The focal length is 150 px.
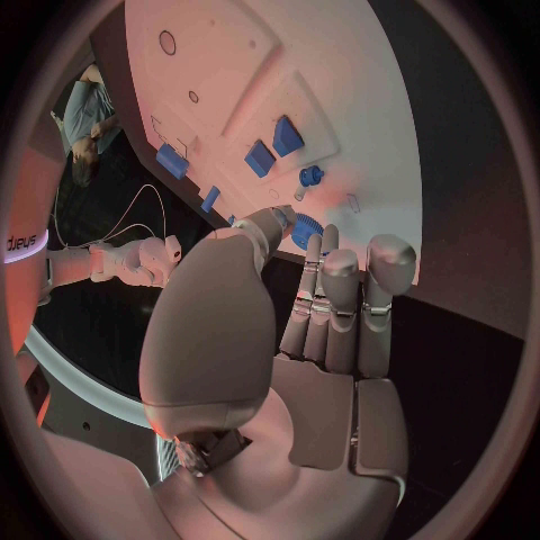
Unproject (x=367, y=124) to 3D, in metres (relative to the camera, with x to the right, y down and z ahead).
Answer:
(0.058, -0.071, 0.065)

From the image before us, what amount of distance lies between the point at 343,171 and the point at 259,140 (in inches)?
2.91

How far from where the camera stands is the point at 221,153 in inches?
6.60

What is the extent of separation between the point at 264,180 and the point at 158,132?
0.171 metres

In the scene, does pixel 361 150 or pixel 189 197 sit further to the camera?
pixel 189 197

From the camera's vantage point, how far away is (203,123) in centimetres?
12.3

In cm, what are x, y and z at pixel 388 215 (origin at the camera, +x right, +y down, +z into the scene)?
(10.3, -3.8, 10.7)

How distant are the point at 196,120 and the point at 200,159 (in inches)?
2.92

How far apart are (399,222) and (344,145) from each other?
0.240ft

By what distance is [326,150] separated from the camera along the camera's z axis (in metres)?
0.091

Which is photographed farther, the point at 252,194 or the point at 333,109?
the point at 252,194

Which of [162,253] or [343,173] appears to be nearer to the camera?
[343,173]

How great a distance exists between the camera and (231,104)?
9.2 centimetres

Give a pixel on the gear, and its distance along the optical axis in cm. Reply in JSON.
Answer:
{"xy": [304, 231], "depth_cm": 19.1}

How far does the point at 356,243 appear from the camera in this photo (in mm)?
167

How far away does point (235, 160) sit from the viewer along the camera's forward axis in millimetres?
163

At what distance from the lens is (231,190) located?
226 millimetres

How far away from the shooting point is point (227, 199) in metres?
0.252
